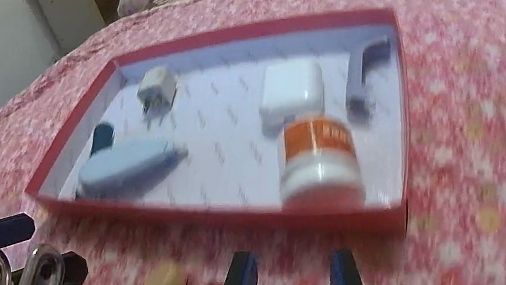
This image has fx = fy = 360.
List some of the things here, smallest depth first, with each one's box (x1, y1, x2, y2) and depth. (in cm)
- gray plastic part: [346, 36, 390, 116]; 24.6 cm
- red box: [25, 9, 409, 233]; 25.9 cm
- white power plug: [137, 66, 177, 113]; 27.2 cm

